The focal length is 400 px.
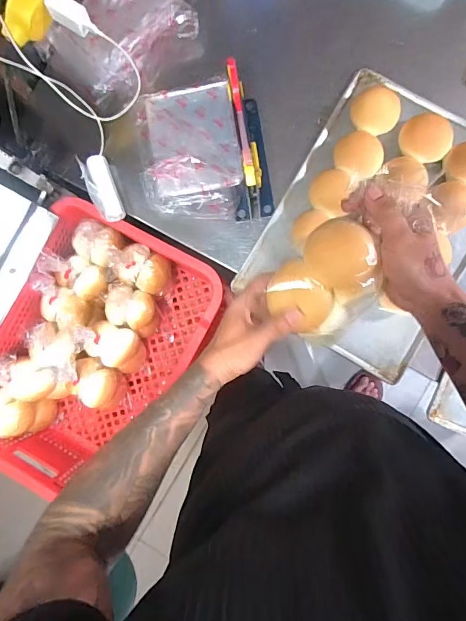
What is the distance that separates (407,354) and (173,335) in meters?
0.498

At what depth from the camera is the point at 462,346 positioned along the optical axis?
0.388 m

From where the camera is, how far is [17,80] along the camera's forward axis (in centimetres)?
71.7

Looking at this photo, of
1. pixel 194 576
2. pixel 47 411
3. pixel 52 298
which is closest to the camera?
pixel 194 576

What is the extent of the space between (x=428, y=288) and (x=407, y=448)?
5.97 inches

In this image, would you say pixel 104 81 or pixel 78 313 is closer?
pixel 104 81

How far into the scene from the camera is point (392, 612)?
0.205 m

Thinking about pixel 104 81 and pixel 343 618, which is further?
pixel 104 81

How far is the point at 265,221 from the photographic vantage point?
702mm

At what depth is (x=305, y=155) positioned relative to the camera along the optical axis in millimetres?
697

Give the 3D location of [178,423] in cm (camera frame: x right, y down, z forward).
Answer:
(-6.1, 12.6, 44.2)

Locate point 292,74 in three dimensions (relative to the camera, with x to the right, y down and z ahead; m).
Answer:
(0.107, -0.424, 0.712)

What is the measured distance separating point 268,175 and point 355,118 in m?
0.172

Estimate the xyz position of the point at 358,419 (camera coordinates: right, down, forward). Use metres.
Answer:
(0.120, 0.105, 0.380)

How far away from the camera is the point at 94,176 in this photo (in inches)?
27.11

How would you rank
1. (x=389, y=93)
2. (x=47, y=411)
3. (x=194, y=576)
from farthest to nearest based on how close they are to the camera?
(x=47, y=411) → (x=389, y=93) → (x=194, y=576)

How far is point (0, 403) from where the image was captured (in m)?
0.804

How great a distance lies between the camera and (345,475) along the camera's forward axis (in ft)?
1.039

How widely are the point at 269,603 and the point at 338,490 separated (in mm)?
109

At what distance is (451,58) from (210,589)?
841mm

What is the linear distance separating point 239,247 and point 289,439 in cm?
41.1

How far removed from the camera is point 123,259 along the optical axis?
28.72 inches

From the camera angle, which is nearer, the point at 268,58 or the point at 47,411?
the point at 268,58
